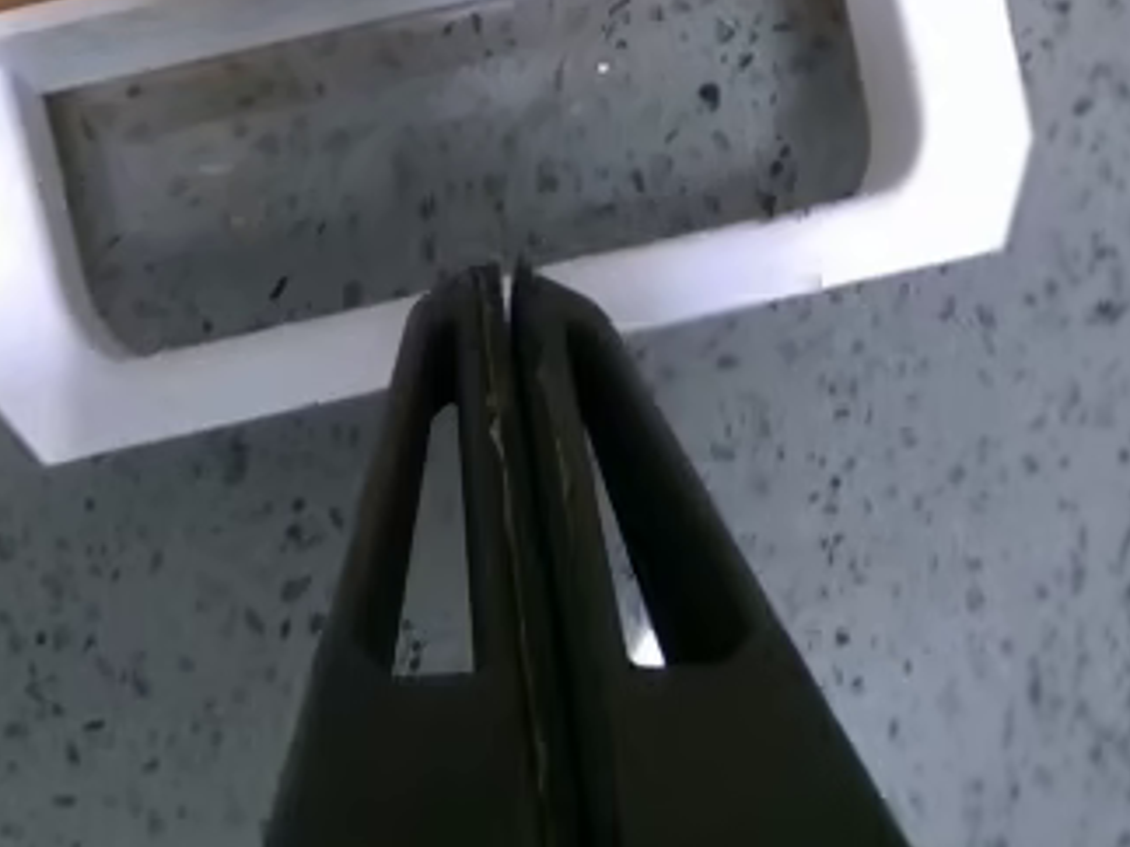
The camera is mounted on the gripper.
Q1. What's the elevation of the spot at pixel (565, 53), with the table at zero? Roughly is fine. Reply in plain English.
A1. It's 0 cm up.

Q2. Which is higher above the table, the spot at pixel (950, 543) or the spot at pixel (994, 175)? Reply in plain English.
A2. The spot at pixel (994, 175) is higher.

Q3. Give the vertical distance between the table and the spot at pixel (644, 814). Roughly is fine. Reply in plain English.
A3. Its height is 11 cm.

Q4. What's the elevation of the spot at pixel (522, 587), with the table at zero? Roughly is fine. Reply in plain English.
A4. Its height is 10 cm.

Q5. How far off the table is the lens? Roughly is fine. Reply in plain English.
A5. The camera is at 18 cm.

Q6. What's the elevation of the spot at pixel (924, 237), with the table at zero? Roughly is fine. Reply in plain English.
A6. It's 3 cm up.

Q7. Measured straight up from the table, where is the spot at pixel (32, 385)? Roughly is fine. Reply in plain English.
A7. It's 3 cm up.

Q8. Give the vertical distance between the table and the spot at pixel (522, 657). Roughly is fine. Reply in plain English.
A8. Its height is 10 cm.

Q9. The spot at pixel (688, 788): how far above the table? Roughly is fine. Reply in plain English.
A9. Its height is 11 cm.

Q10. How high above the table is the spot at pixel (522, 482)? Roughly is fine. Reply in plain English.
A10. It's 9 cm up.

